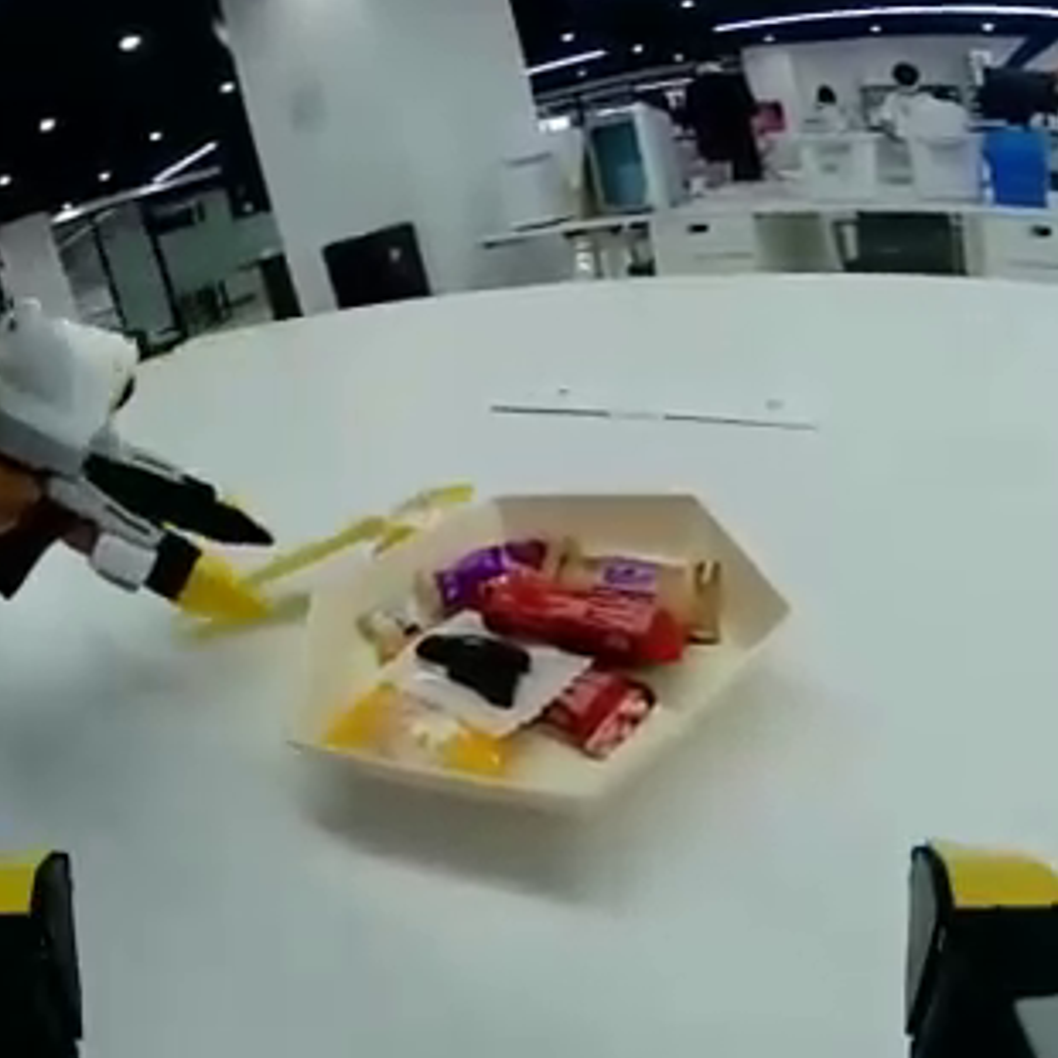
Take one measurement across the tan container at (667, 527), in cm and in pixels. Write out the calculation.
True span ≈ 19.7 cm
Edge pixels: (305, 653), (759, 653)
Span in the image = 759 - 305 = 454 px
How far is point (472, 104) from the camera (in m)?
2.956
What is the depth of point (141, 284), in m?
5.217
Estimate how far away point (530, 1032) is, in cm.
16.8
